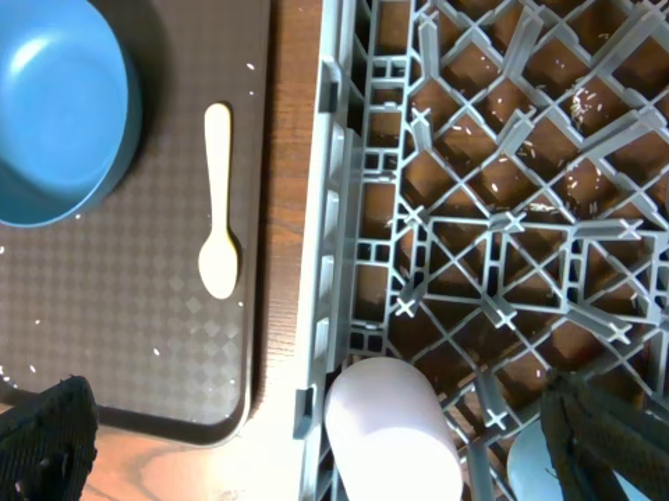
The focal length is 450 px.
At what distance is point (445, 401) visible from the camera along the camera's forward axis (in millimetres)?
325

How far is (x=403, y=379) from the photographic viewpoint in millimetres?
275

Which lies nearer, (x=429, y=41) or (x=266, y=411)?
(x=429, y=41)

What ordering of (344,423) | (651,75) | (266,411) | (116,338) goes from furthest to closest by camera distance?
(116,338), (266,411), (651,75), (344,423)

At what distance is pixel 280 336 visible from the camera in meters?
0.37

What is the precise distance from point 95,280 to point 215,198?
14.5 centimetres

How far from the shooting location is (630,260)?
0.30 m

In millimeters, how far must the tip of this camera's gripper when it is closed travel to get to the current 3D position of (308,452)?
197

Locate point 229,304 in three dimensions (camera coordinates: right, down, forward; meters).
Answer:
(-0.088, 0.045, 0.373)

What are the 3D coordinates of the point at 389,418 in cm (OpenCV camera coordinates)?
(2.7, 8.4, 22.8)

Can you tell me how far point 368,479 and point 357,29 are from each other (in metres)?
0.28

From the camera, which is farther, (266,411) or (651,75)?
(266,411)

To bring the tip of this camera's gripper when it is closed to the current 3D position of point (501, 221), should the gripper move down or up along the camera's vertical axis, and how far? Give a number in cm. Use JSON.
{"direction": "up", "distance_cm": 5.4}

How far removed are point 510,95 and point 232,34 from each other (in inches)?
8.87

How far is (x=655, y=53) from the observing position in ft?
0.97

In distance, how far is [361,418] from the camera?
9.28 inches

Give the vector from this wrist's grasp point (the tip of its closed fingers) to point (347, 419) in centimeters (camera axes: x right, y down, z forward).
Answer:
(1.2, 5.7, 15.1)

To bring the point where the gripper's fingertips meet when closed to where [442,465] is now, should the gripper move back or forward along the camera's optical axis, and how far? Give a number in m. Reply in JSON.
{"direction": "forward", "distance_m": 0.123}

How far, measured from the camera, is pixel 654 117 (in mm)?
285

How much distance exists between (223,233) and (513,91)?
9.51 inches

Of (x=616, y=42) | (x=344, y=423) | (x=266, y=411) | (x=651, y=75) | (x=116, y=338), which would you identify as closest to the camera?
(x=344, y=423)

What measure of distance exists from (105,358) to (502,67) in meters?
0.41

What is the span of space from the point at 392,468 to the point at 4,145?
445 millimetres

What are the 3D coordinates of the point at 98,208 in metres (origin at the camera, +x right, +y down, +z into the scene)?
(-0.217, -0.039, 0.402)

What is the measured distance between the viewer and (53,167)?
41.0 cm

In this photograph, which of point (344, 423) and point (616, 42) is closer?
point (344, 423)

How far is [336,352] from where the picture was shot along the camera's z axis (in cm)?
31.4
